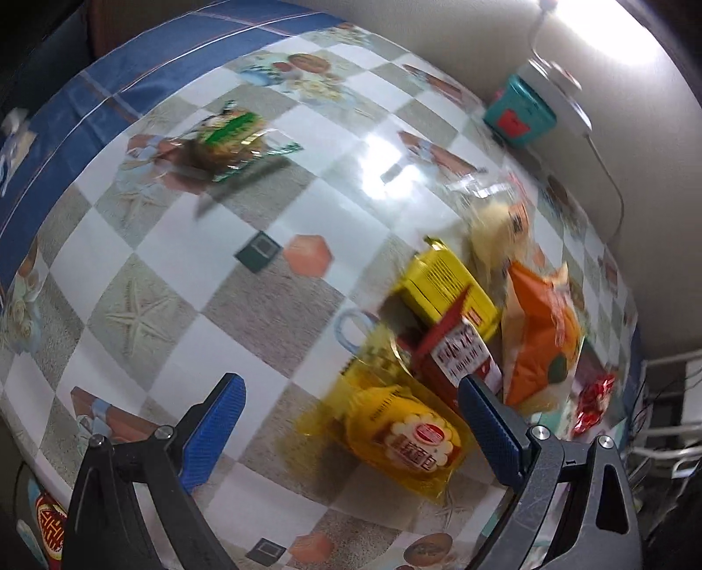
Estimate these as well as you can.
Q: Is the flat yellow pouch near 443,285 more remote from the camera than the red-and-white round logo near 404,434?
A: Yep.
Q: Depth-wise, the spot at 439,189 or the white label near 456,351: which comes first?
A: Pretty sure it's the white label near 456,351.
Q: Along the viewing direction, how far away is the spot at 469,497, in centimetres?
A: Looks like 17.1 centimetres.
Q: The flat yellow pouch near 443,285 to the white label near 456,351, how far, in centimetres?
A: Around 5.0 centimetres, point to point.
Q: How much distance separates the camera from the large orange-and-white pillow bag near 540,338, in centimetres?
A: The depth is 13.4 centimetres.
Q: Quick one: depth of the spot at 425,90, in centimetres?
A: 25.9 centimetres or so.
